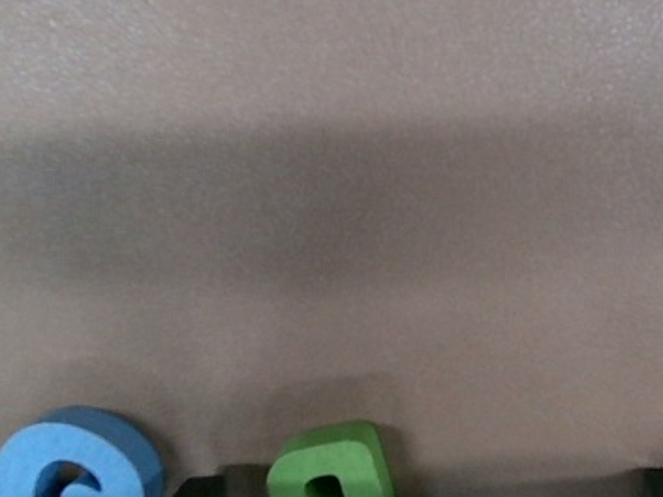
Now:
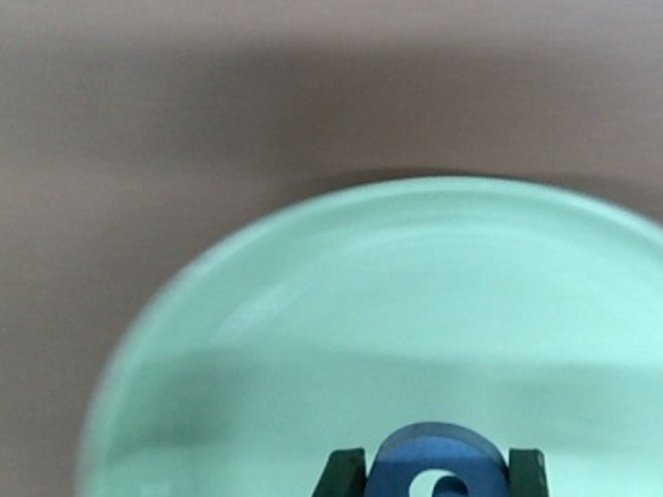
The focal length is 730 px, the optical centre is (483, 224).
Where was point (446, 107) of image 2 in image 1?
out of view
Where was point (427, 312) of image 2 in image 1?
out of view
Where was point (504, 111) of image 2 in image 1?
out of view
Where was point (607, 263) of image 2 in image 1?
out of view
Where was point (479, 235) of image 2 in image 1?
out of view
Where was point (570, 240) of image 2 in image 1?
out of view
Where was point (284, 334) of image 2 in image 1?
out of view
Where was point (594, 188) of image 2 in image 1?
out of view
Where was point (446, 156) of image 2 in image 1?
out of view
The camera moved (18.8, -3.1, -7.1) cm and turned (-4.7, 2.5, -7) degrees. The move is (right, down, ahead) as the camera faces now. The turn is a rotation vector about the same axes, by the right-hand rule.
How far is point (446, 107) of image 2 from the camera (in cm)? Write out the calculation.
In image 1: out of view, so can't triangulate
Depth by eye ≈ 18.8 cm
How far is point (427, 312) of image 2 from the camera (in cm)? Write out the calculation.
In image 1: out of view, so can't triangulate
Depth by eye ≈ 19.8 cm
